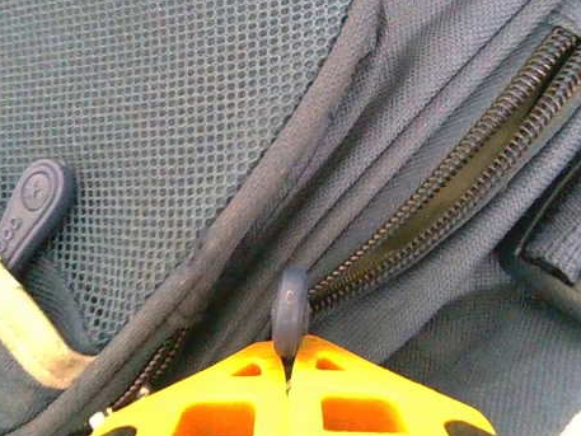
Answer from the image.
**What's the length of the vector from the partly open zip at (478, 169) to the point at (566, 265)?
A. 5.2 cm
B. 1.3 cm
C. 10.3 cm
D. 2.6 cm**
D

**Tell me the distance from the camera to the point at (1, 193).
A. 11.4 cm
B. 3.8 cm
C. 6.6 cm**
A

**In three-dimensional space, how far apart are the point at (425, 79) and the point at (174, 367)?
A. 15.1 cm
B. 8.1 cm
C. 28.0 cm**
B

**How far is the partly open zip at (478, 169) from where the picture was taken?
A. 10.2 cm
B. 6.8 cm**
A

**Find the depth of the point at (425, 79).
A. 15.1 cm
B. 4.2 cm
C. 6.4 cm
D. 9.8 cm**
D

**What is the depth value of the point at (352, 177)?
A. 16.7 cm
B. 5.8 cm
C. 9.9 cm**
C

**I want to know how far the point at (116, 326) is from the camera.
A. 21.1 cm
B. 4.7 cm
C. 9.9 cm**
C

**What's the range from the camera to the point at (566, 265)?
A. 10.1 cm
B. 20.6 cm**
A

